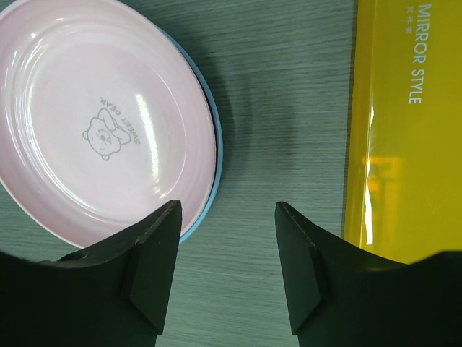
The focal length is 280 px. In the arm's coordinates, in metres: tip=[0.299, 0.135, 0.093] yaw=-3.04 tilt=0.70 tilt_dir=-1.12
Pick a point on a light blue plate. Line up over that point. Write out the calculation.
Light blue plate: at (219, 133)
Going straight down, the gripper lands at: (256, 175)
Offset right in the picture: about -0.020 m
Offset up in the picture: about 0.034 m
Picture right, in the arm's axes = (cos(yaw), sin(yaw)) = (cos(-3.04), sin(-3.04)) = (-0.995, -0.101)
Picture up, in the arm's axes = (-sin(yaw), cos(yaw)) = (0.101, -0.995)
Move = offset right * picture right + offset up * picture up = -0.020 * (-0.995, -0.101) + 0.034 * (0.101, -0.995) = (0.023, -0.032) m
New position = tip + move = (0.299, 0.135) + (0.023, -0.032) = (0.322, 0.103) m
Distance to move = sqrt(0.023^2 + (-0.032)^2) = 0.039 m
Already lined up (within 0.02 m)? 0.039 >= 0.02, so no
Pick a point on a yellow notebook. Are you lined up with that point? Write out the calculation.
Yellow notebook: at (403, 213)
Going straight down, the gripper lands at: (256, 175)
Offset right in the picture: about 0.102 m
Offset up in the picture: about -0.015 m
Picture right, in the arm's axes = (cos(yaw), sin(yaw)) = (cos(-3.04), sin(-3.04)) = (-0.995, -0.101)
Picture up, in the arm's axes = (-sin(yaw), cos(yaw)) = (0.101, -0.995)
Move = offset right * picture right + offset up * picture up = 0.102 * (-0.995, -0.101) + (-0.015) * (0.101, -0.995) = (-0.103, 0.005) m
New position = tip + move = (0.299, 0.135) + (-0.103, 0.005) = (0.196, 0.140) m
Distance to move = sqrt((-0.103)^2 + 0.005^2) = 0.103 m
Lined up (within 0.02 m)? 0.103 >= 0.02, so no
